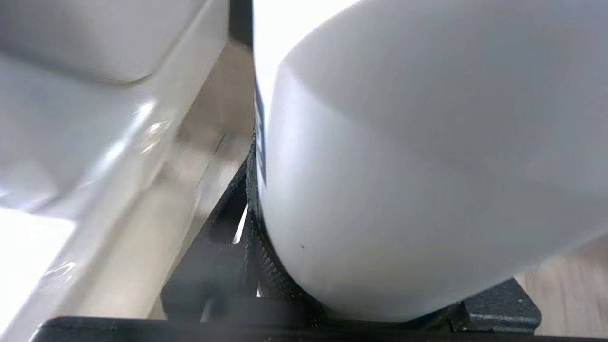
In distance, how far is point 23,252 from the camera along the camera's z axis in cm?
16.2

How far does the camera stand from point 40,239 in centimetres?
16.5
